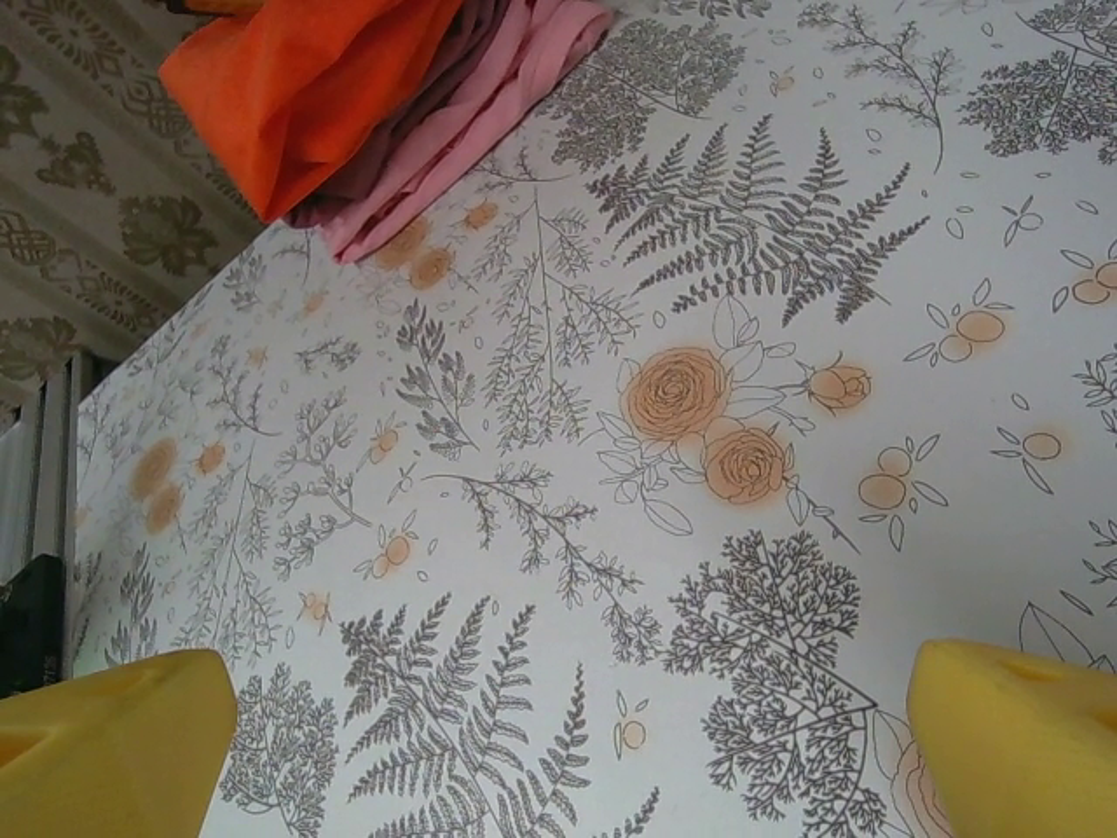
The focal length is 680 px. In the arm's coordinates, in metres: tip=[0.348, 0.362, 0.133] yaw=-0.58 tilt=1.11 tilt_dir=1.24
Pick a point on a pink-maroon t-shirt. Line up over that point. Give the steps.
Pink-maroon t-shirt: at (472, 124)
Spot straight below the gripper: (769, 774)
Offset right in the image: about -0.101 m
Offset up in the image: about 0.340 m
Image right, in the arm's axes = (cos(yaw), sin(yaw)) = (cos(-0.58), sin(-0.58)) = (0.836, -0.548)
Image up, in the arm's axes = (-sin(yaw), cos(yaw)) = (0.548, 0.836)
Move = offset right * image right + offset up * image up = -0.101 * (0.836, -0.548) + 0.340 * (0.548, 0.836) = (0.102, 0.340) m
New position = tip + move = (0.348, 0.362) + (0.102, 0.340) = (0.450, 0.702) m
Length of the move = sqrt(0.102^2 + 0.340^2) = 0.355 m
Already lined up (within 0.02 m)? 0.355 >= 0.02, so no
